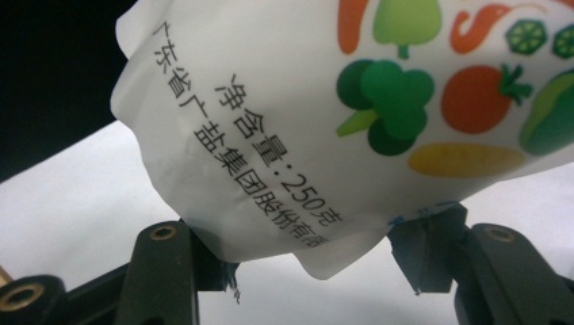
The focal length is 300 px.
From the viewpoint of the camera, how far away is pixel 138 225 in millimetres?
219

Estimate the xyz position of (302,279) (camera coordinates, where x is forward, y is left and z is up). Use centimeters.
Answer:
(16.0, -0.9, -6.4)

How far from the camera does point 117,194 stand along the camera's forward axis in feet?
0.838

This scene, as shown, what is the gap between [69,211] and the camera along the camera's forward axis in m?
0.250

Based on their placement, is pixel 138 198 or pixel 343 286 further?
pixel 138 198

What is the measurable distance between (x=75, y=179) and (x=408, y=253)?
321 mm

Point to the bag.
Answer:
[351,122]

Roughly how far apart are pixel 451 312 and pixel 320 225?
0.109 metres

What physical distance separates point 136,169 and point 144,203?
0.058 meters

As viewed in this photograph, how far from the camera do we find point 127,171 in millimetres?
282

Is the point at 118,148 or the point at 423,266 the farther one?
the point at 118,148

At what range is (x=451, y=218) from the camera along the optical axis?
0.073 m

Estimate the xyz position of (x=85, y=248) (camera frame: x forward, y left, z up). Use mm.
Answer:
(211, 145, -62)

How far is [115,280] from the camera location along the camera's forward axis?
65 millimetres

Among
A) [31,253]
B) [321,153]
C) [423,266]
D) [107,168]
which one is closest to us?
[321,153]

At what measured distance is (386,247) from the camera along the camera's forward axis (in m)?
0.166

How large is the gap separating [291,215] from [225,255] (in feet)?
0.078

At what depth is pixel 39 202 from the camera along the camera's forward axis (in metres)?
0.269
